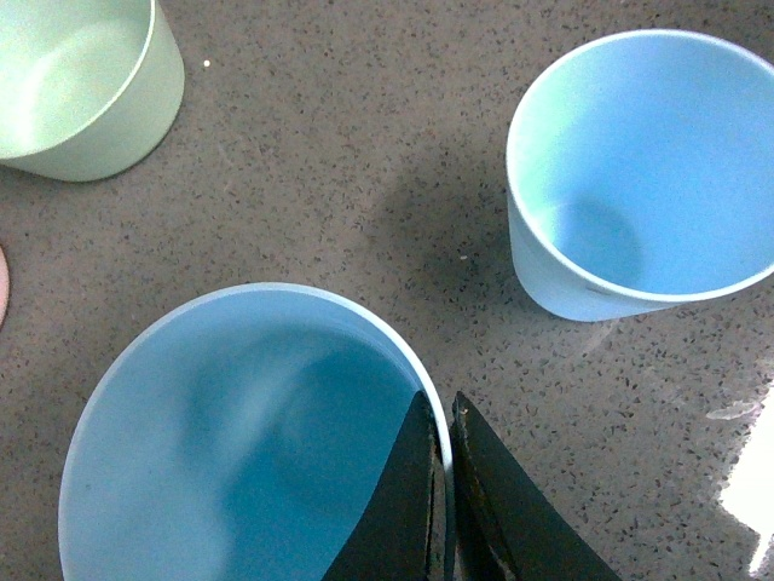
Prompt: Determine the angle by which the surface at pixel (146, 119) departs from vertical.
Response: 15°

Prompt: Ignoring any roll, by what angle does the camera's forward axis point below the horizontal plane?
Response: 73°

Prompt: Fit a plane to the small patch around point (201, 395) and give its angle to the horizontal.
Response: 88°

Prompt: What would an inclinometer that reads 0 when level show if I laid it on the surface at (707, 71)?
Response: 80°

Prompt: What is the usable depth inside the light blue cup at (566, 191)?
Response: 9 centimetres

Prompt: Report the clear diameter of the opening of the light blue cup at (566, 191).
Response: 7 centimetres

